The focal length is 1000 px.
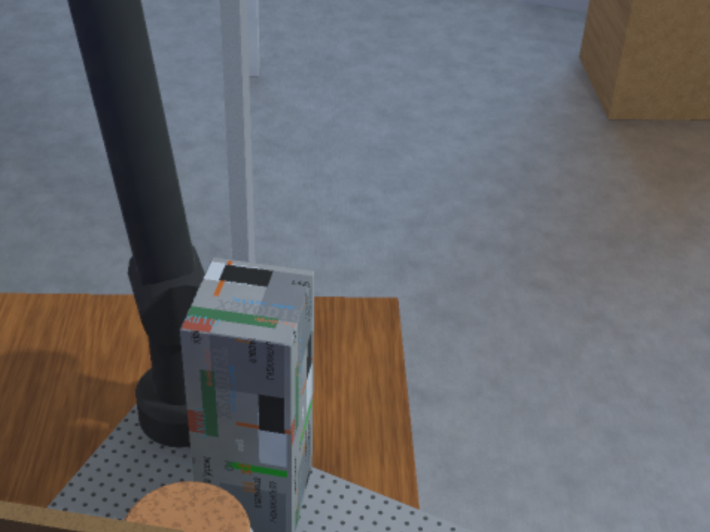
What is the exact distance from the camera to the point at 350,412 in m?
0.83

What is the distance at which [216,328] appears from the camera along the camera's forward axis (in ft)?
2.02

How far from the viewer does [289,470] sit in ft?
2.23

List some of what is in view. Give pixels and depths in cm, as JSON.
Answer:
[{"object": "box", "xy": [252, 389], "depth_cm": 63.7}]

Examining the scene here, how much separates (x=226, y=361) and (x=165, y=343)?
0.12 m

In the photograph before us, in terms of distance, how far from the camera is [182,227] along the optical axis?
0.69 metres

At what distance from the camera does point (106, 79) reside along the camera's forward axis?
0.60 m

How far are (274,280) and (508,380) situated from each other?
4.432 ft

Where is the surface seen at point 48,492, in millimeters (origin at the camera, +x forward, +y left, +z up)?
(756, 234, -173)

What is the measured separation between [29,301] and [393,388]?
1.159ft

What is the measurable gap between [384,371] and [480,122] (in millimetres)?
1917

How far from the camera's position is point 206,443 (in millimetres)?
677

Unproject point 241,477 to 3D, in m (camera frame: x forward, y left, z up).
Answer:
(0.693, 0.078, -0.145)

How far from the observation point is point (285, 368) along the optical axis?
0.62 meters

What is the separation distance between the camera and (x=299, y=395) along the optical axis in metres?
0.67
